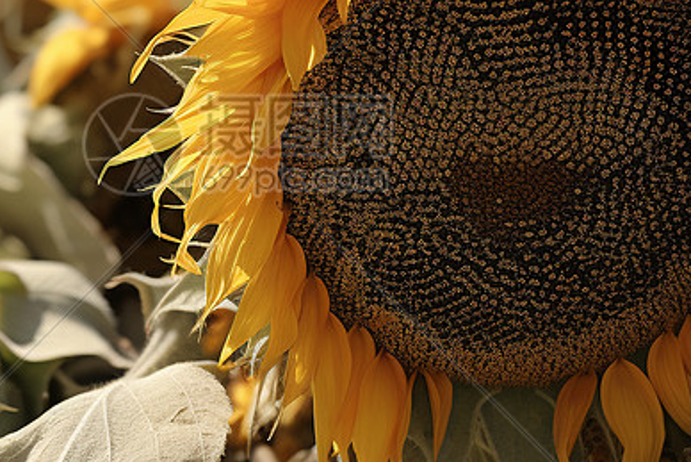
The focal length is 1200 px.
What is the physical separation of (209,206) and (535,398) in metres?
0.18

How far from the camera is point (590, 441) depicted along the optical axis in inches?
22.0

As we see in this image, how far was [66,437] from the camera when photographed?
1.74 feet

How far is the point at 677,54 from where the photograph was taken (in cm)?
49

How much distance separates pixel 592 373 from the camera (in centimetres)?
55

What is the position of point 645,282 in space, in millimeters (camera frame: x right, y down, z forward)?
(125, 21, 520)

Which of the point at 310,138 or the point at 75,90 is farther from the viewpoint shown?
the point at 75,90

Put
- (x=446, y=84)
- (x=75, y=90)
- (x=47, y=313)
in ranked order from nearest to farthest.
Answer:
(x=446, y=84) → (x=47, y=313) → (x=75, y=90)

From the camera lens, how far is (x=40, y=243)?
2.46 ft

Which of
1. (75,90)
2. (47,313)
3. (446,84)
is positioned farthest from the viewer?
(75,90)

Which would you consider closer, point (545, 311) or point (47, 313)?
point (545, 311)

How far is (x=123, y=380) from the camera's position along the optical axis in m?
0.56

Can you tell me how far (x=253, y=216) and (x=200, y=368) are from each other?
9 cm

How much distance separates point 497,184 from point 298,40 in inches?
4.0

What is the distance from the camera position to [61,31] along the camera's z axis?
2.53 ft

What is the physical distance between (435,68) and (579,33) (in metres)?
0.06

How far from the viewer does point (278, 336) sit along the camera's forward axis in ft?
1.71

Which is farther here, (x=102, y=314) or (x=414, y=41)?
(x=102, y=314)

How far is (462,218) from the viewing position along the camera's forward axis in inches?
20.2

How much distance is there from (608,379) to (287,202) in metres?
0.16

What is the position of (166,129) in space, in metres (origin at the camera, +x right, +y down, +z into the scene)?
(-0.08, -0.04, 0.51)

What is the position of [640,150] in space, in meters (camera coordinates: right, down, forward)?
(0.12, -0.03, 0.50)

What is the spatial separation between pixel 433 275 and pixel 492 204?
40 mm
